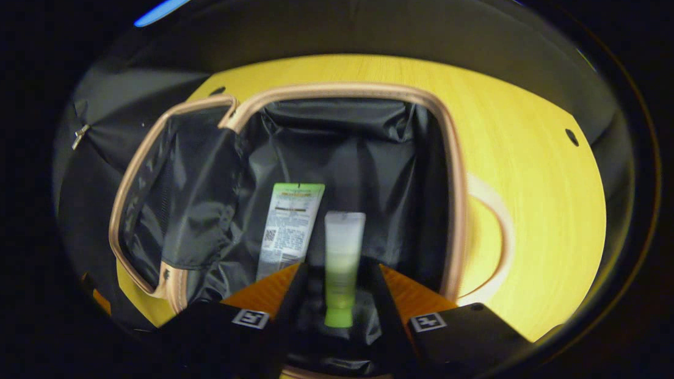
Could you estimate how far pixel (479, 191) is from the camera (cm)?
15.1 cm
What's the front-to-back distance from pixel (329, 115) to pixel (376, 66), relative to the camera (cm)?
9.9 cm
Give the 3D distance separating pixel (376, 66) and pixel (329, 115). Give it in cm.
21.9 cm
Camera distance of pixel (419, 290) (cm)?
9.3 cm
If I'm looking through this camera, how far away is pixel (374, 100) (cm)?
18.6 cm
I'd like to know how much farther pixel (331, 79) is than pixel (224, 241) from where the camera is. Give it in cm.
11.9 cm
